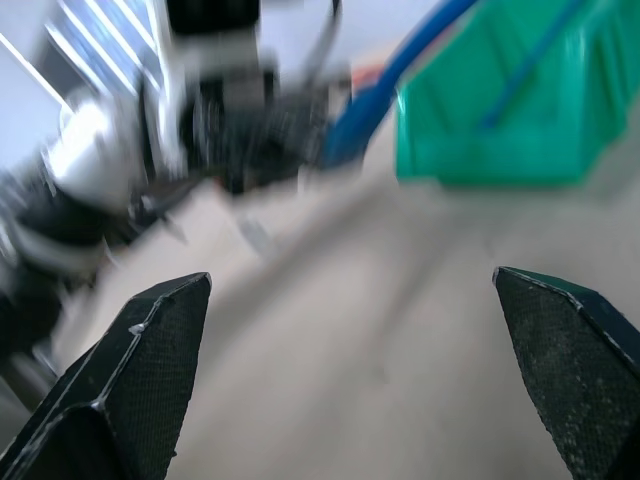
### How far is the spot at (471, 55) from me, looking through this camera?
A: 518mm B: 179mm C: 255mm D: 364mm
C

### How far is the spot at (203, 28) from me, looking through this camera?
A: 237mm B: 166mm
B

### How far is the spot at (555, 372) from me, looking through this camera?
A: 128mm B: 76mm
B

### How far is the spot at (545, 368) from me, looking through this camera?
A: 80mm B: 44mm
A

